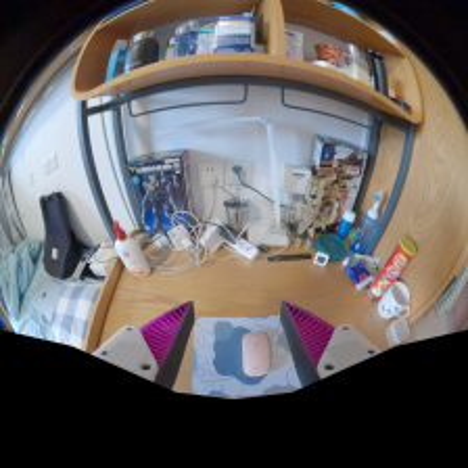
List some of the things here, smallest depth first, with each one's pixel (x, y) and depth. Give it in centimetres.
- pink computer mouse: [255, 345]; 34.2 cm
- blue mouse pad: [216, 354]; 35.9 cm
- white pump bottle: [128, 249]; 45.4 cm
- blue robot figure: [161, 191]; 55.4 cm
- blue bottle: [360, 243]; 56.6 cm
- white power strip: [245, 247]; 57.3 cm
- blue bottle: [347, 220]; 57.8 cm
- white desk lamp: [272, 235]; 64.9 cm

